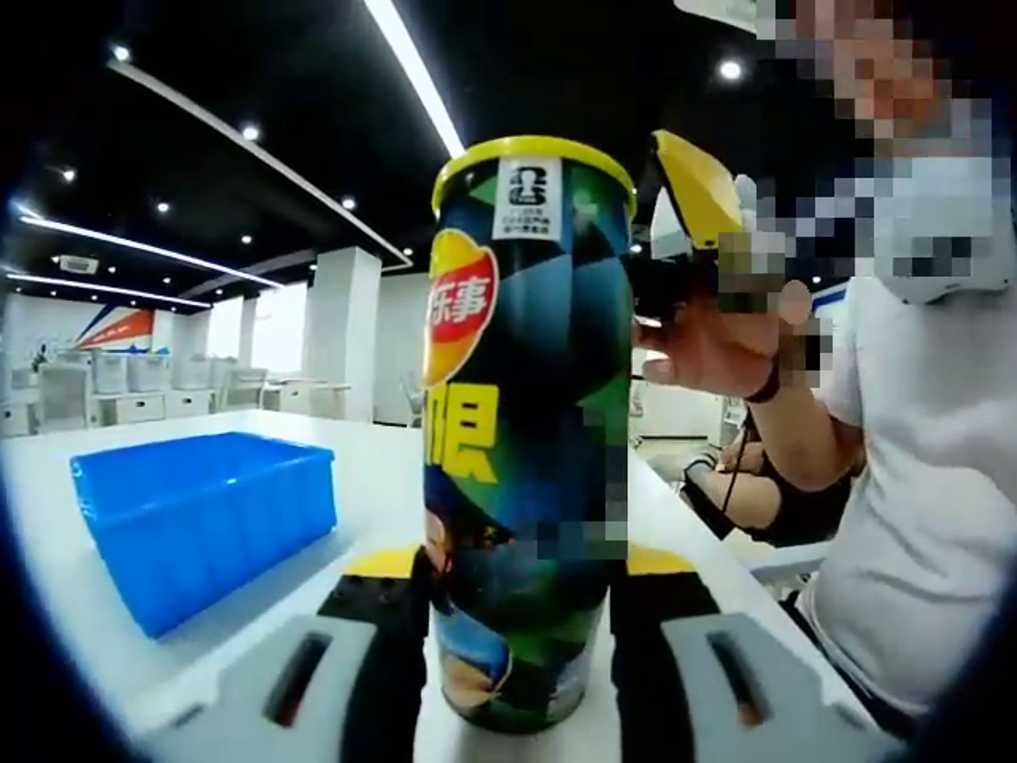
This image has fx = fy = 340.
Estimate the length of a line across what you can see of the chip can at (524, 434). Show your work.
Real size ~ 5.6 cm
Opposite edges: (423, 429), (626, 439)
Size in pixels = sqrt((626 - 423)**2 + (439 - 429)**2) = 203 px
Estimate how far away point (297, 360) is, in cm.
441.8
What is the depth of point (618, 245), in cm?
8.6
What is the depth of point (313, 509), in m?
0.220
